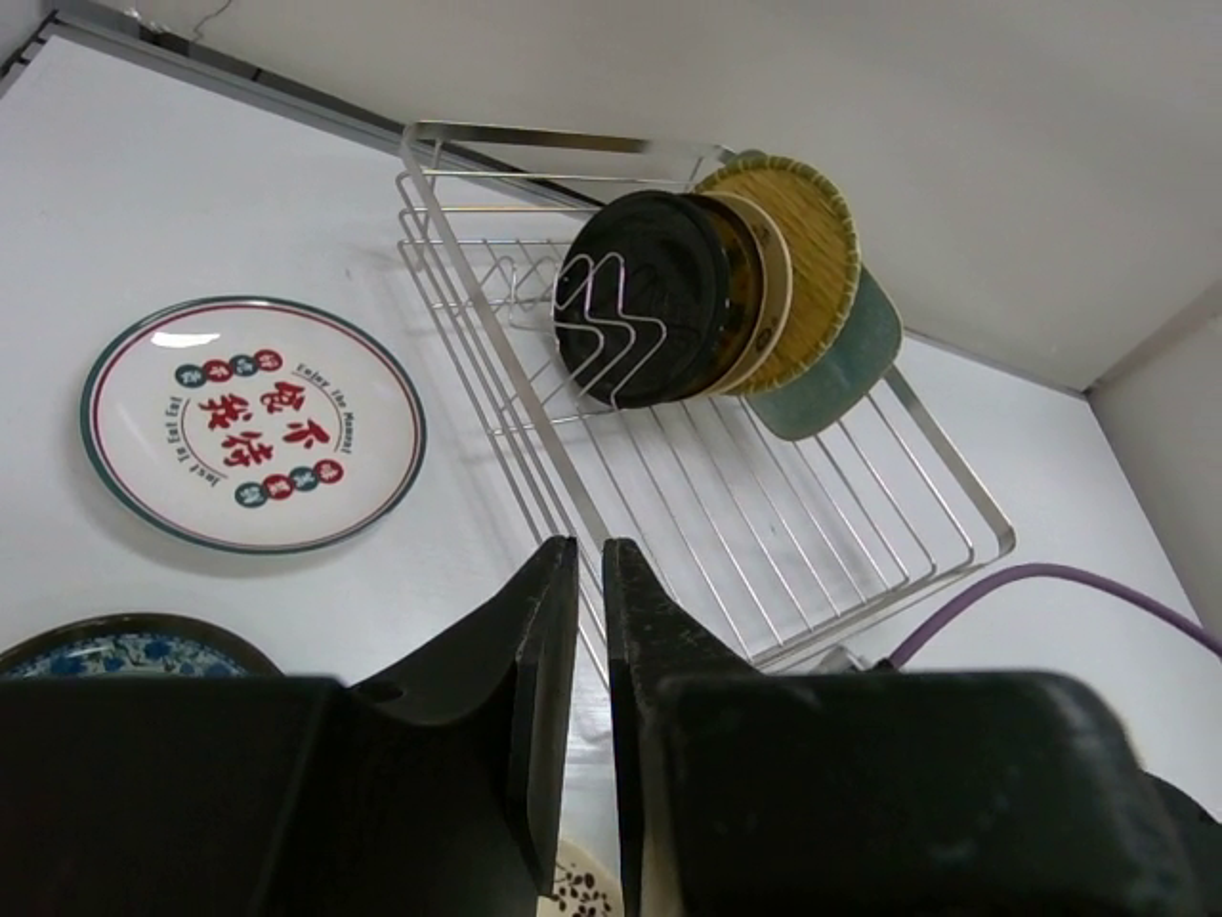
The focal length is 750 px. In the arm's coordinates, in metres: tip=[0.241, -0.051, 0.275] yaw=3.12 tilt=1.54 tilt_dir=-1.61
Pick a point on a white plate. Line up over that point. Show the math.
White plate: at (252, 425)
Spot straight below the gripper: (370, 822)
Offset right in the picture ≈ -0.104 m
Offset up in the picture ≈ 0.201 m
Picture right, in the arm's axes = (cos(yaw), sin(yaw)) = (cos(3.12), sin(3.12)) = (-1.000, 0.022)
Picture up, in the arm's axes = (-sin(yaw), cos(yaw)) = (-0.022, -1.000)
Move = offset right × picture right + offset up × picture up = -0.104 × (-1.000, 0.022) + 0.201 × (-0.022, -1.000) = (0.100, -0.203) m
Goal = tip + move = (0.241, -0.051) + (0.100, -0.203) = (0.341, -0.254) m
Distance to move = √(0.100² + (-0.203)²) = 0.226 m
Lined up to begin with (within 0.02 m)? 0.226 ≥ 0.02, so no
